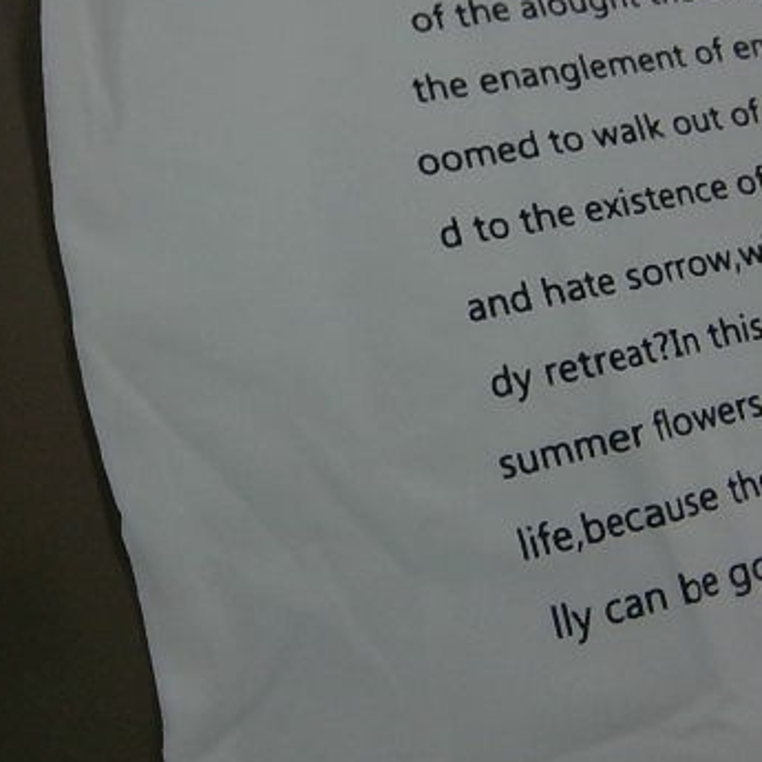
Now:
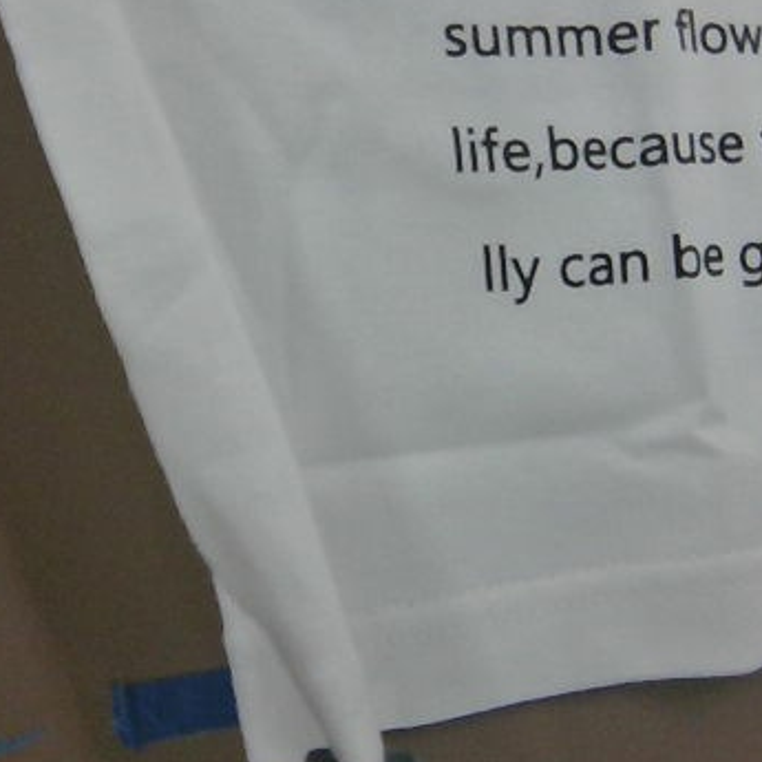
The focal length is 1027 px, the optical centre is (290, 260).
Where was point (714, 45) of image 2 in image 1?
[683, 429]
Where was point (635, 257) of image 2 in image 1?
[655, 593]
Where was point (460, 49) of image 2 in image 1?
[512, 472]
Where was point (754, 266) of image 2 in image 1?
[740, 581]
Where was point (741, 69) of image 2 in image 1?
[705, 441]
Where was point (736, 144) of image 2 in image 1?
[712, 496]
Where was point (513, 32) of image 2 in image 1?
[545, 451]
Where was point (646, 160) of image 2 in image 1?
[650, 523]
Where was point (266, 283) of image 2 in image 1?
[411, 667]
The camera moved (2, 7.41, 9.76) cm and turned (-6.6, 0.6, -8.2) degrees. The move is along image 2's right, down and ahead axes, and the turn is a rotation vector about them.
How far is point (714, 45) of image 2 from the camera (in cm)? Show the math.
Match in image 1: (683, 429)
Lens distortion: small
Without the rotation = (683, 429) rotated by (6.6, -0.6, 8.2) degrees = (646, 361)
Shift in y = 361 - 45 = 316 px
Pixels from centre = 361 - 260 = 101 px
Depth = (focal length * move down - pixels from centre * move ahead) / shift = (1027 * 7.41 - 101 * 9.76) / 316 = (7610.07 - 985.76) / 316 = 6624.31 / 316 = 21.0 cm
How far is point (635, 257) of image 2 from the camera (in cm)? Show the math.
Match in image 1: (655, 593)
Lens distortion: small
Without the rotation = (655, 593) rotated by (6.6, -0.6, 8.2) degrees = (590, 511)
Shift in y = 511 - 257 = 254 px
Pixels from centre = 511 - 260 = 251 px
Depth = (focal length * move down - pixels from centre * move ahead) / shift = (1027 * 7.41 - 251 * 9.76) / 254 = (7610.07 - 2449.76) / 254 = 5160.31 / 254 = 20.3 cm
